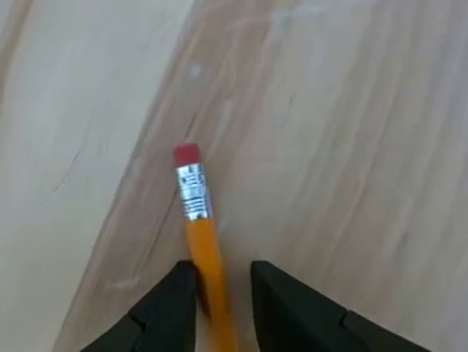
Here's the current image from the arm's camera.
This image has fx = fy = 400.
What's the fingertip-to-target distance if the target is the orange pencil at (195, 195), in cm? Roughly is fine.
Around 3 centimeters to the orange pencil at (195, 195).

